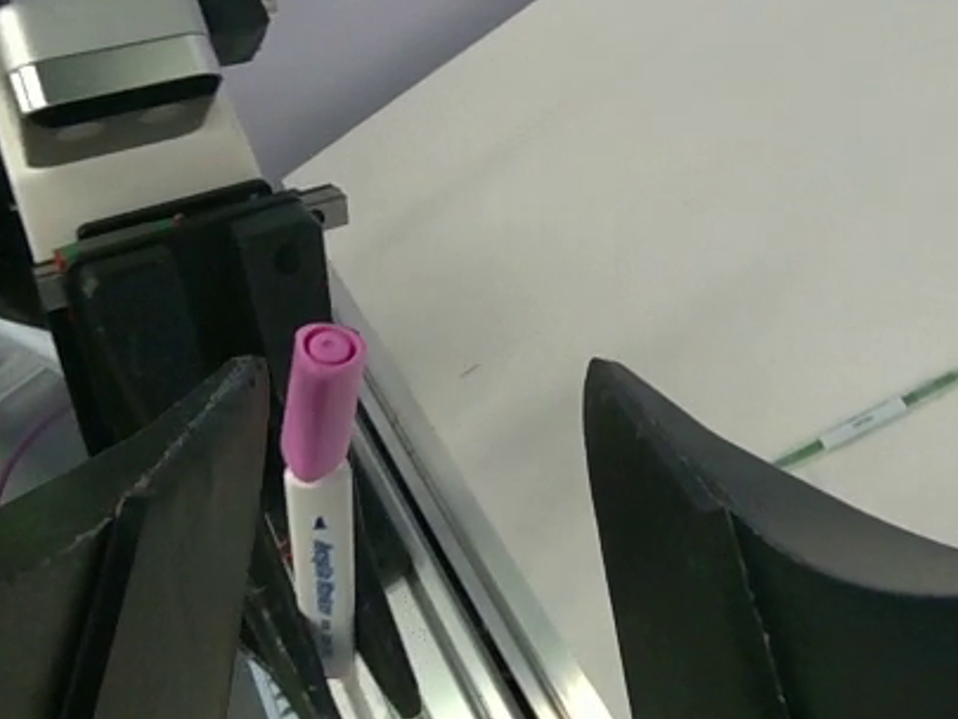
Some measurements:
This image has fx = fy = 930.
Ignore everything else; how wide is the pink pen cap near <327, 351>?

0.012 meters

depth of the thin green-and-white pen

0.505 meters

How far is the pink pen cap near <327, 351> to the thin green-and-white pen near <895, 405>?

0.444 meters

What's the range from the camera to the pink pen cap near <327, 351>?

0.158 meters

